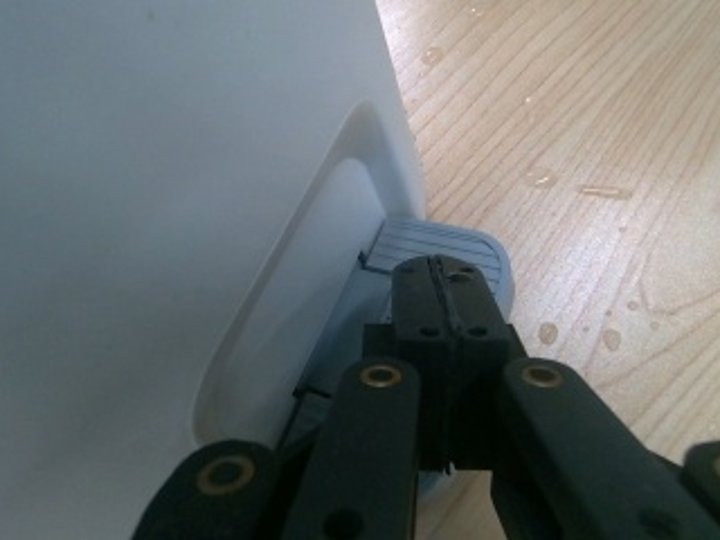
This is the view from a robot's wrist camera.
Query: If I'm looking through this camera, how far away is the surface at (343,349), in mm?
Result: Maybe 100mm.
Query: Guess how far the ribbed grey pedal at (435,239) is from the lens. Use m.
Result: 0.116m.
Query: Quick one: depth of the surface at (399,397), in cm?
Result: Estimated at 6.5cm.
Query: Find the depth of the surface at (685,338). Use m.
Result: Approximately 0.124m.
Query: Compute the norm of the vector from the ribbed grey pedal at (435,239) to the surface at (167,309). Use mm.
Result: roughly 69mm
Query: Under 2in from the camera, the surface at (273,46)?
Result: no
